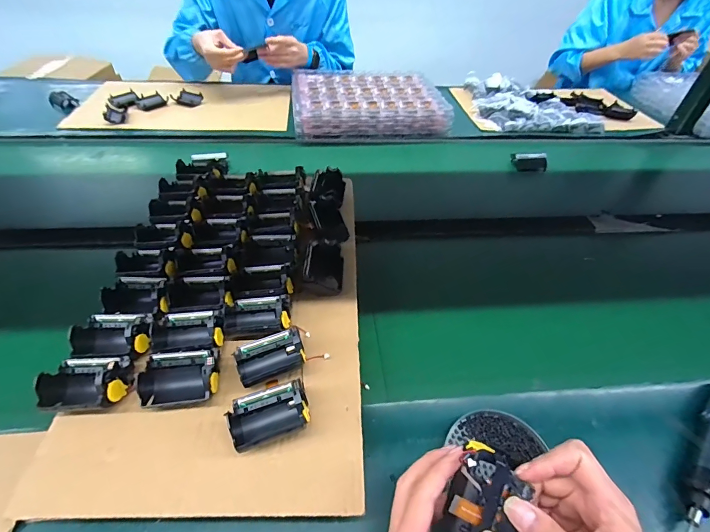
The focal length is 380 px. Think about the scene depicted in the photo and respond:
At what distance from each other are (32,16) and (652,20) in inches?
86.10

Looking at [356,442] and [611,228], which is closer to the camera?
[356,442]

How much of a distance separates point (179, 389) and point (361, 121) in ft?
2.230

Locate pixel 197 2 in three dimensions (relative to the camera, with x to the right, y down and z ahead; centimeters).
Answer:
(-42.7, -71.3, 103.1)

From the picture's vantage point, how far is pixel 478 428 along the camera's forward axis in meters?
0.417

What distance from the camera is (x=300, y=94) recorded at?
0.918 meters

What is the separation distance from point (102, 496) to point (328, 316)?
0.885ft

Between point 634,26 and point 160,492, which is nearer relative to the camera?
point 160,492

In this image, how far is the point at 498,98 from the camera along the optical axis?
102.7 cm

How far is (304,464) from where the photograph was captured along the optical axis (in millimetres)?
350

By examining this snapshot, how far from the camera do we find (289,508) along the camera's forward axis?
0.326m

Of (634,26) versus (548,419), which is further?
(634,26)

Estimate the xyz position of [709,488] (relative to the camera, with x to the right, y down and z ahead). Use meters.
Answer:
(0.343, 0.215, 0.368)

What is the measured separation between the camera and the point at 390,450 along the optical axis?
411 mm

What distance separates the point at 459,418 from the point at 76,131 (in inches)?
36.75

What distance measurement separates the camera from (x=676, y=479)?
1.291 ft

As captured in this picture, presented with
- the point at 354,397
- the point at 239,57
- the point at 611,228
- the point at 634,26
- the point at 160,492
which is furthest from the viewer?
the point at 634,26

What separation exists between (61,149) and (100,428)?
2.290ft

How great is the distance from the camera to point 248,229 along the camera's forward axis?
53.1 cm

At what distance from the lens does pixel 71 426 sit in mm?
349

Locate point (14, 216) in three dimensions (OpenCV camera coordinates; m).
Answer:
(-0.675, -0.099, 0.754)

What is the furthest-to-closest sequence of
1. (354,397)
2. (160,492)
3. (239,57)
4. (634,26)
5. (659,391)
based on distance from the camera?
(634,26) → (239,57) → (659,391) → (354,397) → (160,492)

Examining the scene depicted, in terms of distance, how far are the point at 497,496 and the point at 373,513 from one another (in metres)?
0.147
